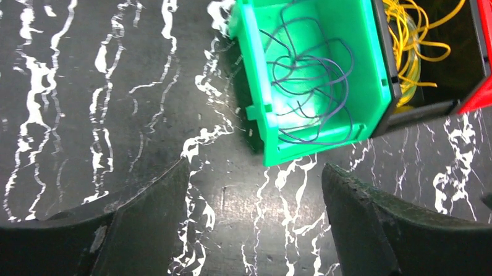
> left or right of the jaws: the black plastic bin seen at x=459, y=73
right
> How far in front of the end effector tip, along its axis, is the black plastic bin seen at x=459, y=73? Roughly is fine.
15 cm
